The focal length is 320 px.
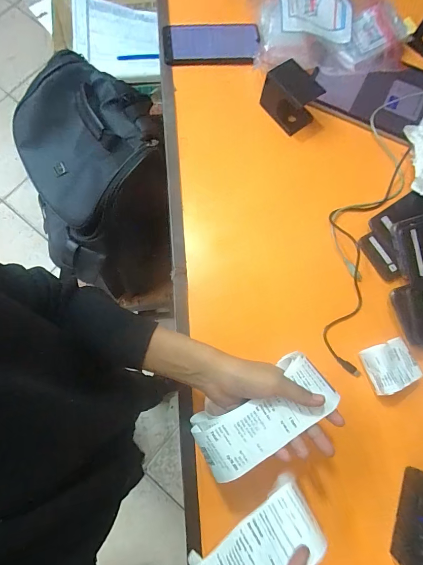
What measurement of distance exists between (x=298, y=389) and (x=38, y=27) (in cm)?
191.2

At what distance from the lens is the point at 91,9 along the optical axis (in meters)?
0.792

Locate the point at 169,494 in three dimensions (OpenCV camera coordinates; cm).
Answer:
(-15.1, 75.3, 108.9)

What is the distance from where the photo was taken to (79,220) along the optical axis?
61.1 cm

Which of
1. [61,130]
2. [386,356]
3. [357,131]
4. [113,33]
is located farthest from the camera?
[113,33]

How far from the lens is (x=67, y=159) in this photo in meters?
0.606

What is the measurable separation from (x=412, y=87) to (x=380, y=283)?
0.361m

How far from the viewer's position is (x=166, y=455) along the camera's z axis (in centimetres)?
108.5

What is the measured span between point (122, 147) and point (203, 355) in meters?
0.426

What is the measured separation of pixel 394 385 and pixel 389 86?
1.626ft

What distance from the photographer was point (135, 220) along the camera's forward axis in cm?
60.3

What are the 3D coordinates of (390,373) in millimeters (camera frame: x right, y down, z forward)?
(227, 118, 413)

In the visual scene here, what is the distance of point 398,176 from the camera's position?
0.512 metres

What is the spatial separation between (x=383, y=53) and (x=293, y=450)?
2.124ft

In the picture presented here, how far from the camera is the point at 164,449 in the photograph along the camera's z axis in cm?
109.5

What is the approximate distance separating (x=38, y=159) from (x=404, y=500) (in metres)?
0.788

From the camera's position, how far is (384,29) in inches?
22.21

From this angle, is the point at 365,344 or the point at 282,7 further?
the point at 282,7

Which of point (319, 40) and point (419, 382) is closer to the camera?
point (419, 382)

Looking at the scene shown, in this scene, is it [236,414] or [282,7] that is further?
[282,7]

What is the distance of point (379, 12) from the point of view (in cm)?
55.5

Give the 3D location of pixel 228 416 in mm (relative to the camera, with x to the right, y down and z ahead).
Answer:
(16, 130, 304)

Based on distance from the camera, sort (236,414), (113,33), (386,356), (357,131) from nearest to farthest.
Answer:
1. (236,414)
2. (386,356)
3. (357,131)
4. (113,33)
